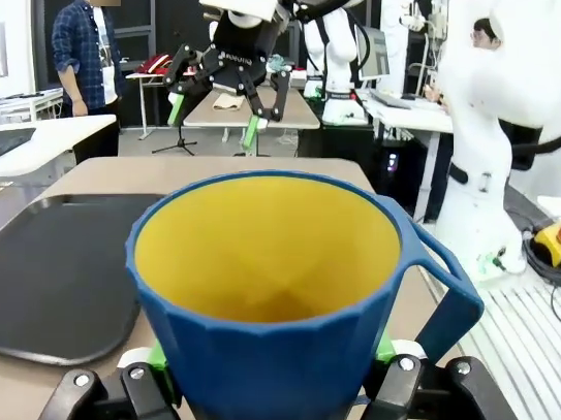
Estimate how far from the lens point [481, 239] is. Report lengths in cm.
~60cm.
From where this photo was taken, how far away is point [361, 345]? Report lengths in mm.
~79mm.
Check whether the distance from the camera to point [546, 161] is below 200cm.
No.
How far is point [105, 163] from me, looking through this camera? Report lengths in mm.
~729mm.
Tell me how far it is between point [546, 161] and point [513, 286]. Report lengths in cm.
~263cm.
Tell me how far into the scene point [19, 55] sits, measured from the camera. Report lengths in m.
~3.84m.
